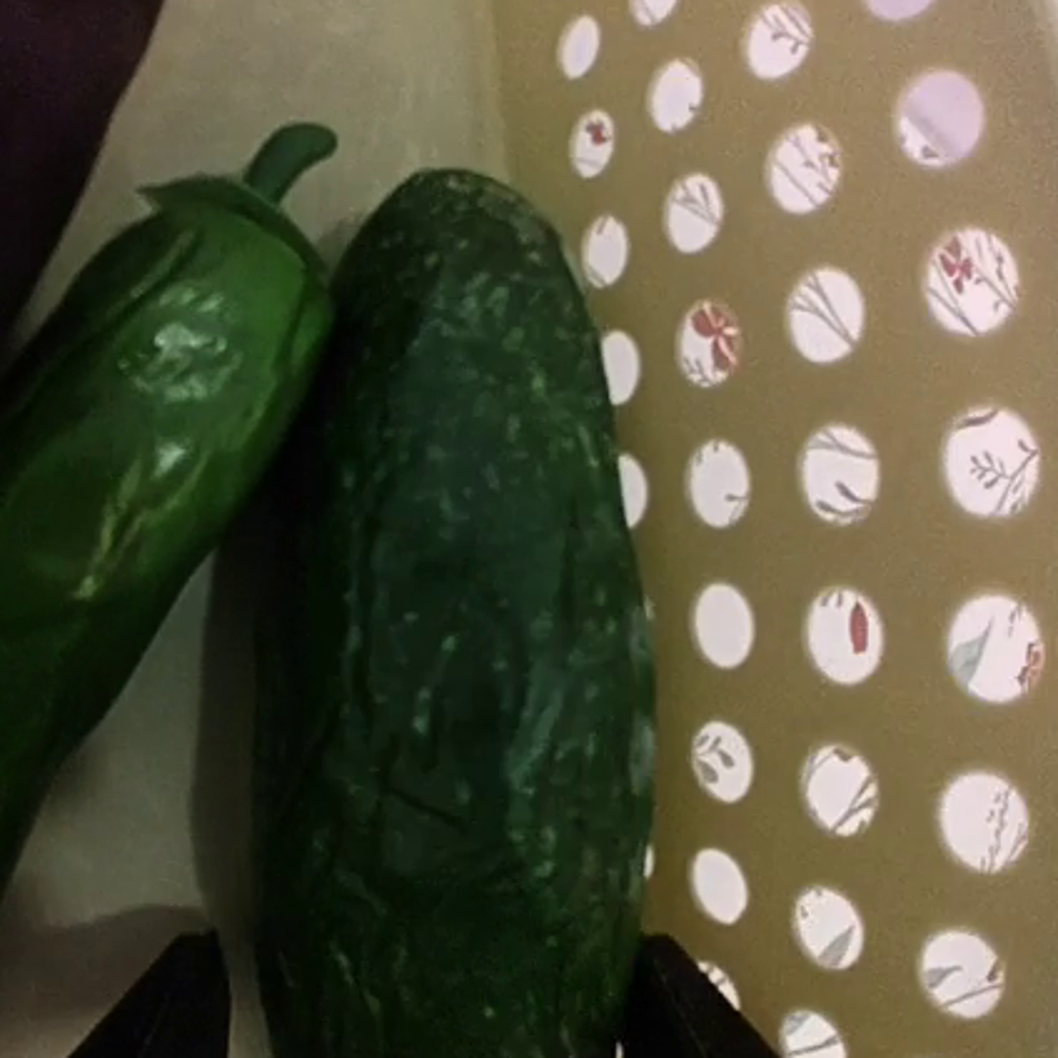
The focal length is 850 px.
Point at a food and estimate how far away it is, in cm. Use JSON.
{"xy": [455, 655], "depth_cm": 7.1}
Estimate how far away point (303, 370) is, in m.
0.077
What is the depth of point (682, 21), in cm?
7.9
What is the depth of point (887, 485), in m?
0.066
